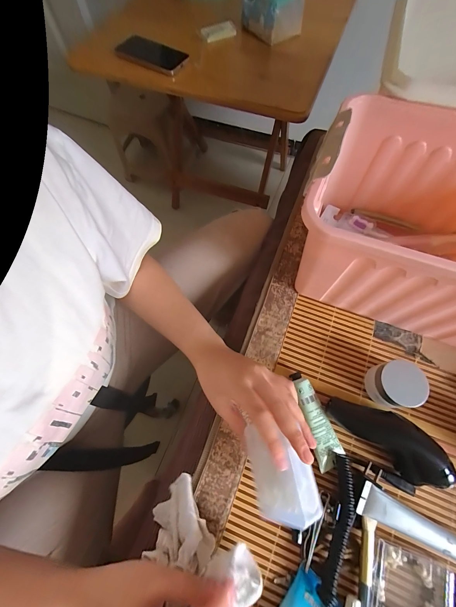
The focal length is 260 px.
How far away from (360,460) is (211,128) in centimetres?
124.1

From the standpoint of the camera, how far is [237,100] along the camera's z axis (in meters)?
0.488

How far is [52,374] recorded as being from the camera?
0.254 metres

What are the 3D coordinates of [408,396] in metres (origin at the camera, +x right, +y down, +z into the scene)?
(0.206, 0.106, 0.295)

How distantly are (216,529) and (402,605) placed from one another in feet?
0.656

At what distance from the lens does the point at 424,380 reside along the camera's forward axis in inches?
11.64

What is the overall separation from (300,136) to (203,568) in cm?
122.5

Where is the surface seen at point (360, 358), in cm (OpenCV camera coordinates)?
(18.2, 7.6, 35.5)

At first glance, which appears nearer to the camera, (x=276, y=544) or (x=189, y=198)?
(x=276, y=544)

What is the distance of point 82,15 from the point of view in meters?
0.802

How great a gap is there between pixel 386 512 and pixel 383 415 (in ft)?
0.312

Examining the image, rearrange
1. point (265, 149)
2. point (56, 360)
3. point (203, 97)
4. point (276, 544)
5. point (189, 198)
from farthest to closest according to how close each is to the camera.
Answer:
point (265, 149), point (189, 198), point (203, 97), point (276, 544), point (56, 360)

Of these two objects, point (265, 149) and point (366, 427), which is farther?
point (265, 149)

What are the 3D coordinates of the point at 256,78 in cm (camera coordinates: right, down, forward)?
(5.7, -44.2, 50.8)

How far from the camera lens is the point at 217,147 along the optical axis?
1.162 metres

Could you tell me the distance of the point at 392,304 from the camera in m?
0.325

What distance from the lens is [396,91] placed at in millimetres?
282

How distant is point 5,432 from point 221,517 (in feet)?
0.777

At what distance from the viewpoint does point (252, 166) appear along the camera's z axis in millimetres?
1142

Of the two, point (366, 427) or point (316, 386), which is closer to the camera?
point (366, 427)

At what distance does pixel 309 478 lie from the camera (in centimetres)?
24.4

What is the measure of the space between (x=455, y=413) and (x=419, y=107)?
1.187 ft

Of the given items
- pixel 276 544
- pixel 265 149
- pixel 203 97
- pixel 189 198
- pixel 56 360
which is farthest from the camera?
pixel 265 149
